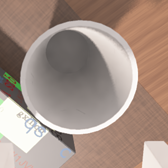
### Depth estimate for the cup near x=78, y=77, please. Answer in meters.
Approximately 0.246 m.

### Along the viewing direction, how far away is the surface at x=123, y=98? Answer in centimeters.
Approximately 16.5 cm.

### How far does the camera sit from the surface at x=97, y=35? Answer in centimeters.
Approximately 18.5 cm.

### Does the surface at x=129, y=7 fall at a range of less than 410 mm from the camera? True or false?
True.

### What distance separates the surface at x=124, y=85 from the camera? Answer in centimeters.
Approximately 16.9 cm.

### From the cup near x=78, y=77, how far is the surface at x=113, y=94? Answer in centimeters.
Approximately 7.2 cm.

